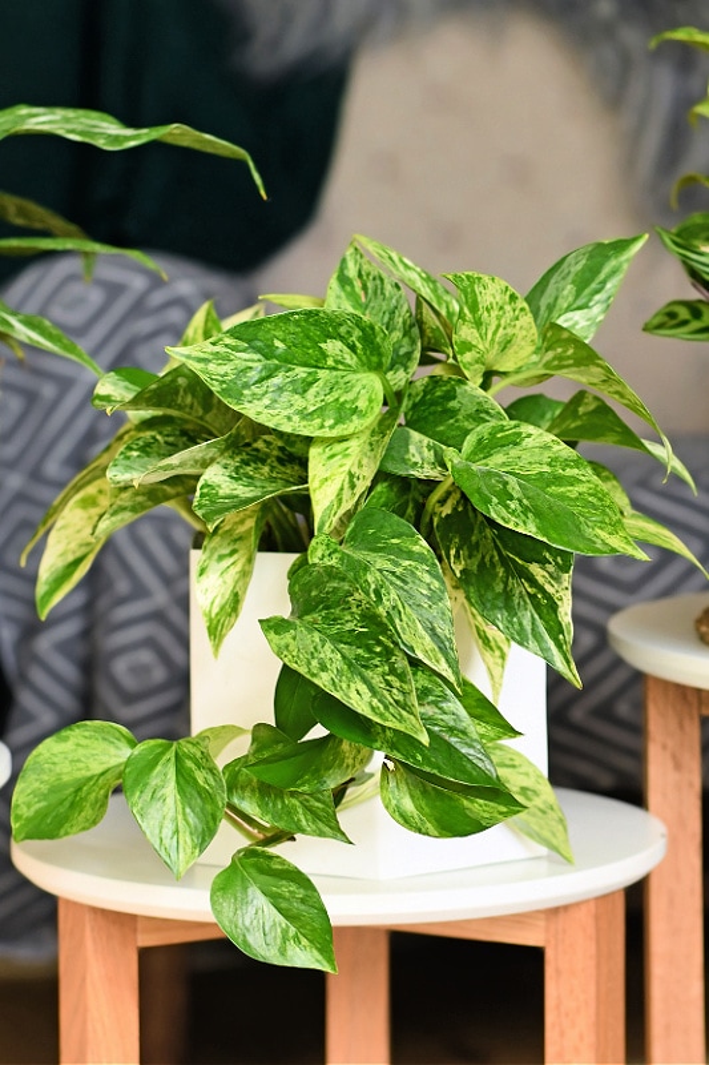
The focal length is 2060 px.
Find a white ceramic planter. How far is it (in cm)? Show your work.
Pixel: (363, 820)
Endpoints: (190, 647), (544, 852)
Span in pixels = sqrt((544 - 190)^2 + (852 - 647)^2) = 409 px
Physical span: about 20.1 cm
Distance = focal length * physical span / span in pixels = 2060 * 20.1 / 409 = 101.2 cm
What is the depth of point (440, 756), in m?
0.872
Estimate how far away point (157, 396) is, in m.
0.968
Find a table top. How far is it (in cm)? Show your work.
Pixel: (358, 901)
Endpoints: (28, 875), (656, 864)
Span in pixels = sqrt((656 - 28)^2 + (875 - 864)^2) = 628 px
Physical span: about 30.4 cm
Distance = focal length * physical span / span in pixels = 2060 * 30.4 / 628 = 99.7 cm
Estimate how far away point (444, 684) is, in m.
0.894
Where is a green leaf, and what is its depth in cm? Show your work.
Pixel: (298, 370)
Endpoints: (170, 354), (381, 376)
Span in pixels = sqrt((381 - 170)^2 + (376 - 354)^2) = 212 px
Physical span: about 9.0 cm
Distance = focal length * physical span / span in pixels = 2060 * 9.0 / 212 = 87.5 cm
